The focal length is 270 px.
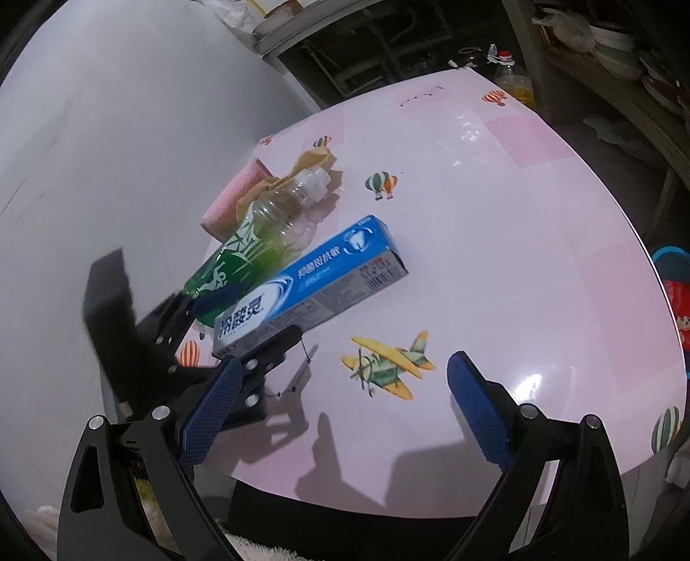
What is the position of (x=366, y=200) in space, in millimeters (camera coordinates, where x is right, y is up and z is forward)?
(27, 93, 280)

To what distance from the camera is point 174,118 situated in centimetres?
45.0

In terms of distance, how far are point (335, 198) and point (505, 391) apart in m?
0.288

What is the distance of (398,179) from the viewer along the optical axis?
269 mm

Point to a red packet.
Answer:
[679, 311]

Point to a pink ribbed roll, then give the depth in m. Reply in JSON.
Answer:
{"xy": [235, 199], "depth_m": 0.283}

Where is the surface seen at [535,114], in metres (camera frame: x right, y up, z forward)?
(0.227, 0.201, 0.199)

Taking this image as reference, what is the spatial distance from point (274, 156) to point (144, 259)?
0.343 m

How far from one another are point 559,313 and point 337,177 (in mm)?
306

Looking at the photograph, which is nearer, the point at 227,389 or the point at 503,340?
the point at 227,389

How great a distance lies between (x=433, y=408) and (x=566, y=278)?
12.5 centimetres

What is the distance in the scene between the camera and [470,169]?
220 mm

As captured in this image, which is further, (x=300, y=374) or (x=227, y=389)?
(x=300, y=374)

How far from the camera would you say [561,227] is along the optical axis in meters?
0.145

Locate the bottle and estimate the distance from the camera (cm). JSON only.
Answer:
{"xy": [258, 233], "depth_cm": 26.5}

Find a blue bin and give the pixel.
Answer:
[672, 263]

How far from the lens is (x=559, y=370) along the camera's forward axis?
112 mm

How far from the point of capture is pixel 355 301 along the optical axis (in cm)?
22.0

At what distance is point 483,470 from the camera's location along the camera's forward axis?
109 mm

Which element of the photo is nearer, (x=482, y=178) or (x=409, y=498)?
(x=409, y=498)

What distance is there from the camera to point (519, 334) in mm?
137
